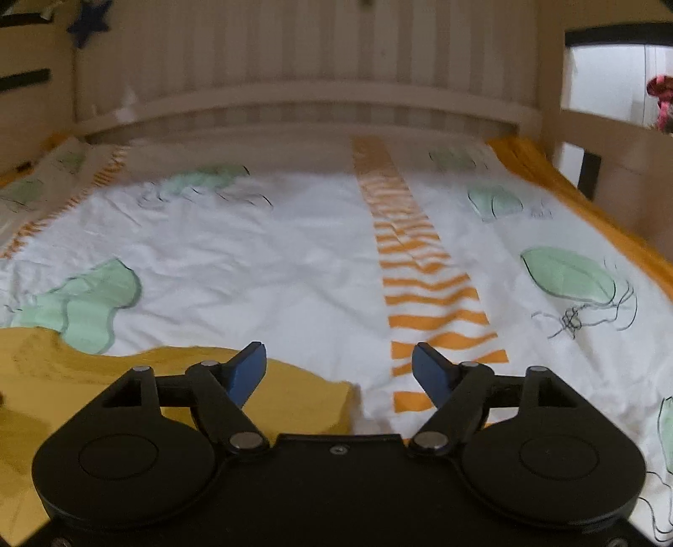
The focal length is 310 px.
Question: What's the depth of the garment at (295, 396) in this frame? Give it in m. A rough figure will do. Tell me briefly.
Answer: 0.20 metres from the camera.

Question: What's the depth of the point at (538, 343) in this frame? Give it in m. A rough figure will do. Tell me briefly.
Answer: 0.23 metres from the camera.

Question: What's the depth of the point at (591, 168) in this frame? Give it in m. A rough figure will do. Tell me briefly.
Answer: 0.61 metres from the camera.

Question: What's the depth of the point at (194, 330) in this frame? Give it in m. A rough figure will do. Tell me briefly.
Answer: 0.25 metres from the camera.

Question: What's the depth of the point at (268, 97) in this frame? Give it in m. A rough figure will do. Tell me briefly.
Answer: 0.86 metres from the camera.

